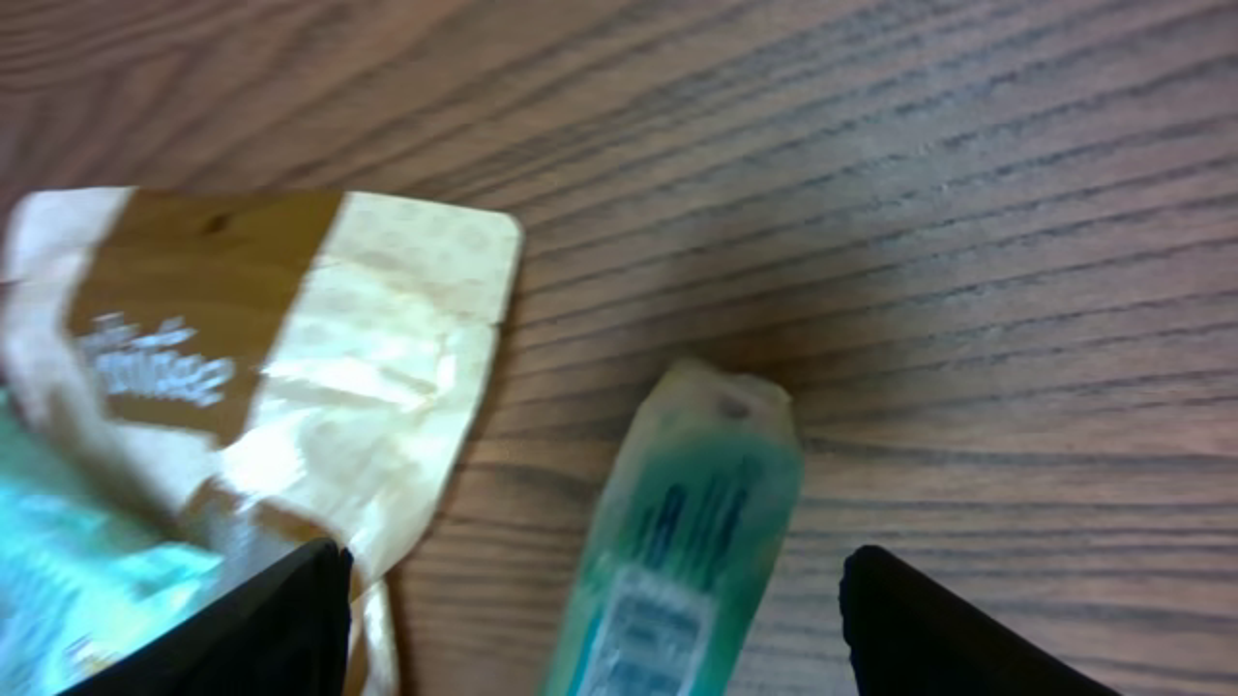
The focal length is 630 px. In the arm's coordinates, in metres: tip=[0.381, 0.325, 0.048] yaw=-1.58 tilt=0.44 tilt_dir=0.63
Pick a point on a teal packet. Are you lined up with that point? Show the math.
Teal packet: at (703, 486)
Where the gripper would land: (612, 574)
Error right in the picture ~ 0.014 m
Error up in the picture ~ 0.015 m
Picture right, in the arm's axes = (cos(yaw), sin(yaw)) = (cos(-1.58), sin(-1.58)) = (-0.009, -1.000)
Picture up, in the arm's axes = (-sin(yaw), cos(yaw)) = (1.000, -0.009)
Move = error right * picture right + error up * picture up = 0.014 * (-0.009, -1.000) + 0.015 * (1.000, -0.009) = (0.015, -0.014) m
New position = tip + move = (0.381, 0.325) + (0.015, -0.014) = (0.396, 0.311) m
Distance to move = sqrt(0.015**2 + (-0.014)**2) = 0.021 m
Lined up (within 0.02 m)? 0.021 >= 0.02, so no
